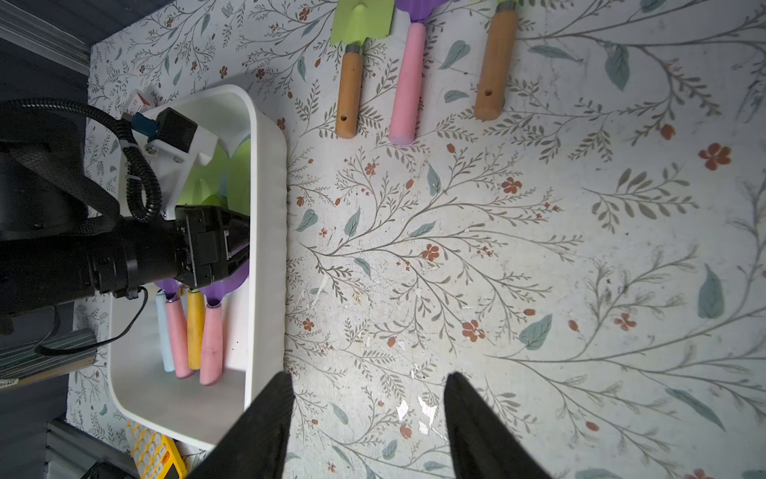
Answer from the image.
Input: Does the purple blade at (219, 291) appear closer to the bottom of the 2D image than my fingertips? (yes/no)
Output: no
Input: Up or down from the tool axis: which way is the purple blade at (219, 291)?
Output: down
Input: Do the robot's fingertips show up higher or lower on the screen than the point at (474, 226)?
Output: lower
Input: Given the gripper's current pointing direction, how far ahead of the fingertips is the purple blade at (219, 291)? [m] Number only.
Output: 0.194
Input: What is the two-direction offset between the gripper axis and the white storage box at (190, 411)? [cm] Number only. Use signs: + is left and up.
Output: 21.1, -22.2
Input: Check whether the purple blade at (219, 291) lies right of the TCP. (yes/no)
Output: no
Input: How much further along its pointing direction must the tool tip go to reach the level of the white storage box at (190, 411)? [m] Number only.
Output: 0.129
